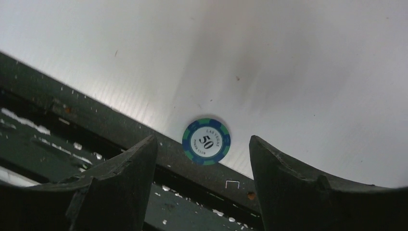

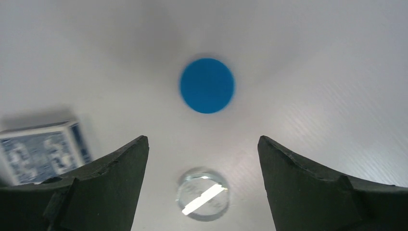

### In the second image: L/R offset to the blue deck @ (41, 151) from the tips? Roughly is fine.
left 17 centimetres

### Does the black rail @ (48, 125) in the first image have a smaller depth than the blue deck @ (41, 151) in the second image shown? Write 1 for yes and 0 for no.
1

